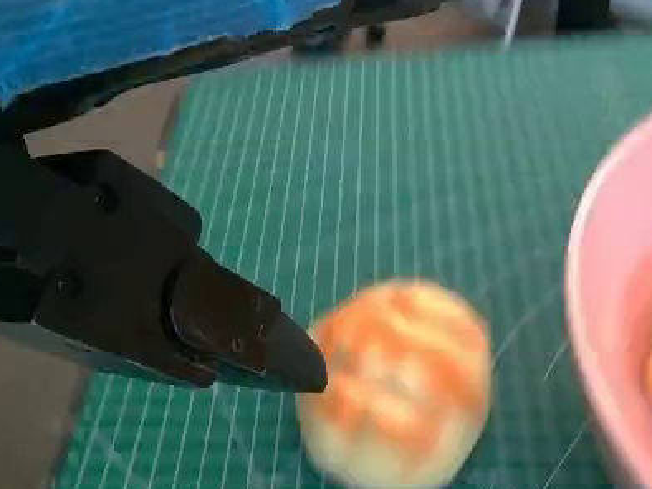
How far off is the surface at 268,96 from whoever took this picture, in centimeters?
40.0
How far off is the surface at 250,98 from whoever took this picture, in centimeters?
40.1
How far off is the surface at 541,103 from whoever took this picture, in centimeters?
36.1
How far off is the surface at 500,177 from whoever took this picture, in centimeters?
33.1
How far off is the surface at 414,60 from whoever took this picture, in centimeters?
40.2
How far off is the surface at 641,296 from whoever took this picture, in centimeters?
23.0
